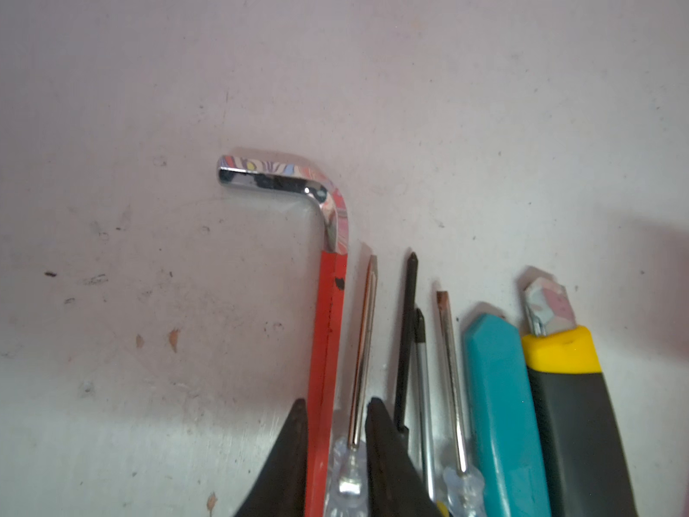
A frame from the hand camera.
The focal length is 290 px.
- Roughly how far is the spot at pixel (635,333) from the spot at pixel (190,32) in the actual scene (centimetres)?
- The direct distance between the spot at pixel (635,333) and the spot at pixel (190,32) works out to 23.3 cm.
- Roughly how far is the spot at pixel (423,258) from the spot at pixel (452,358) in the actual scene (centimetres)?
- The direct distance between the spot at pixel (423,258) and the spot at pixel (452,358) works out to 4.2 cm.
- Roughly how far is the spot at pixel (56,207) from the spot at pixel (206,453) in the actual scene (centimetres)?
- The direct distance between the spot at pixel (56,207) and the spot at pixel (206,453) works out to 10.4 cm.
- Guess how far the spot at pixel (206,453) is from the lens. [centimetres]
- The z-distance from the camera to the spot at pixel (206,453) is 11.3 cm.
- What's the depth to the spot at pixel (644,440) (centimetres)?
- From where the picture was taken, the spot at pixel (644,440) is about 14.6 cm away.
- How far does the camera sit from the spot at pixel (452,358) (centimetres)?
- Seen from the camera, the spot at pixel (452,358) lies at a depth of 12.7 cm.
- Would you say the spot at pixel (423,258) lies more than 21 cm from where the camera is?
- no
- i need the depth for the spot at pixel (190,32)
[centimetres]
- The camera is separated from the spot at pixel (190,32) by 10.9 cm.
